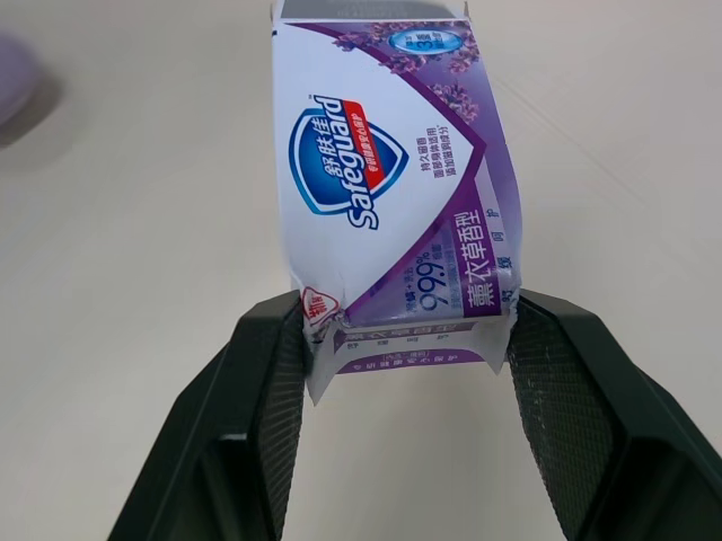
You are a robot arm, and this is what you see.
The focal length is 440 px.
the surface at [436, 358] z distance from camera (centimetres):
9.8
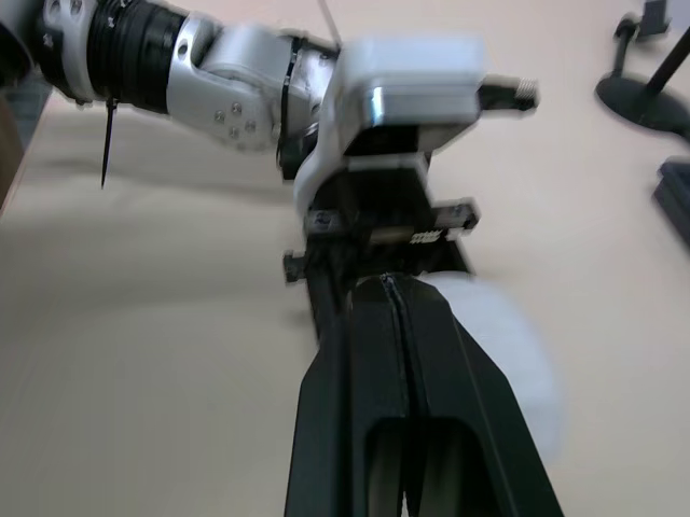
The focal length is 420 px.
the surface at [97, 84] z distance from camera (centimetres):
21.5
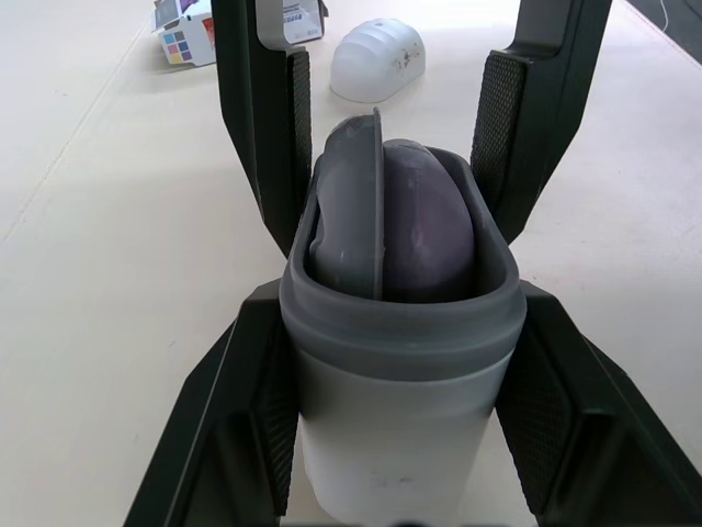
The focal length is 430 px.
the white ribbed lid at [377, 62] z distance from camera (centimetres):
24.9
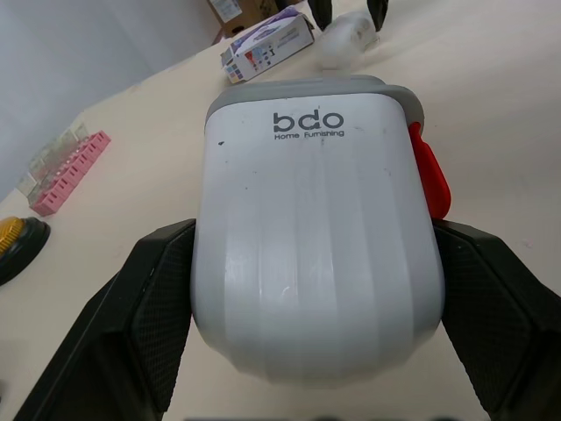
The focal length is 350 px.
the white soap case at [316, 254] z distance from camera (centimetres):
7.4
